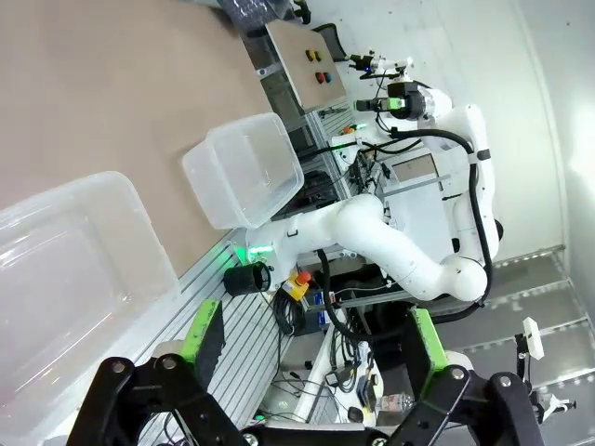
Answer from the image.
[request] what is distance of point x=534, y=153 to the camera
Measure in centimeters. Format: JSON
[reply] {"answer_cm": 318.9}
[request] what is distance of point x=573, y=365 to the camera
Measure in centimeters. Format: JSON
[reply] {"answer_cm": 239.2}
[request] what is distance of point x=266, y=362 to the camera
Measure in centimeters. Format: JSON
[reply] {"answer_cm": 95.4}
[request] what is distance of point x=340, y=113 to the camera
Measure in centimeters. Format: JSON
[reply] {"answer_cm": 264.5}
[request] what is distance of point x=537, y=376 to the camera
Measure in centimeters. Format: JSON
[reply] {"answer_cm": 251.8}
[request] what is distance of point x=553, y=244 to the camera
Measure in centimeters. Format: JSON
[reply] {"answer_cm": 355.1}
